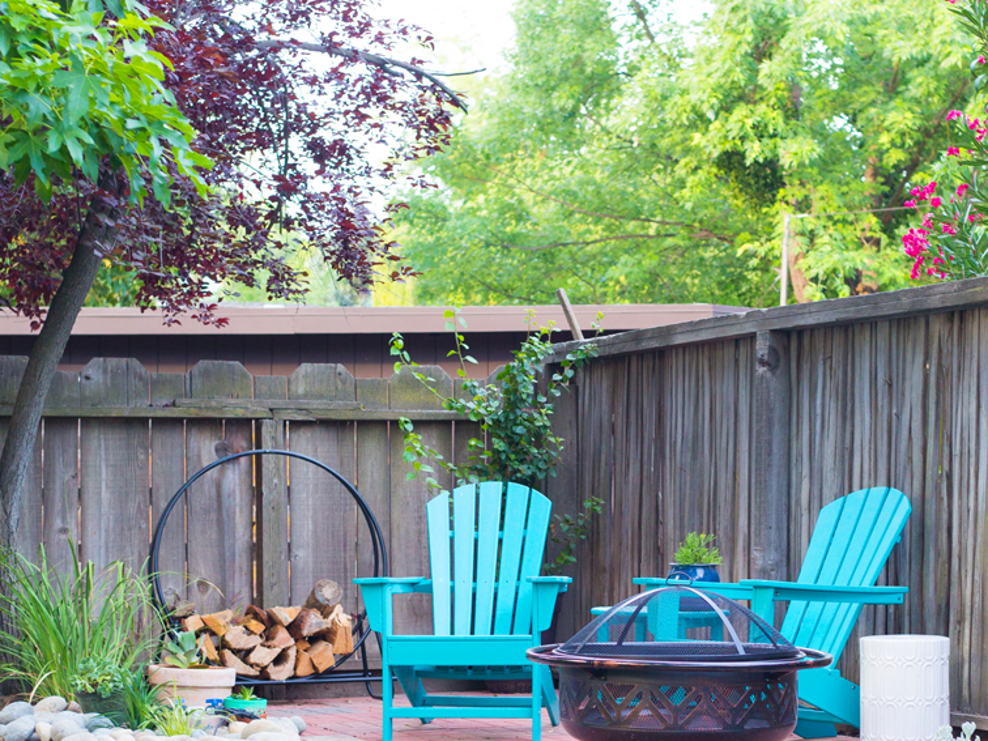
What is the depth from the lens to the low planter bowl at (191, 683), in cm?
593.4
